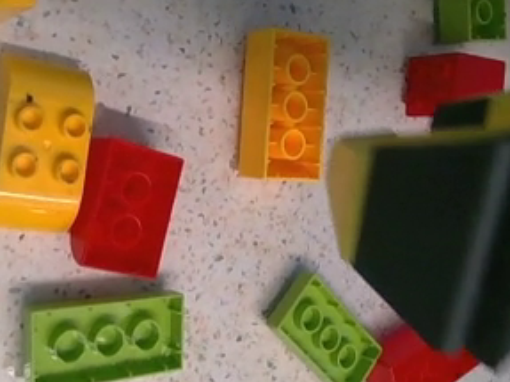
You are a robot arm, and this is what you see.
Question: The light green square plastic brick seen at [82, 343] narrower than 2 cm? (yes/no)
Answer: No.

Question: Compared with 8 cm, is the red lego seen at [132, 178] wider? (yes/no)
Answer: No.

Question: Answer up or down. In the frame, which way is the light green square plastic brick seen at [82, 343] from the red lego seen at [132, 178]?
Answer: Down.

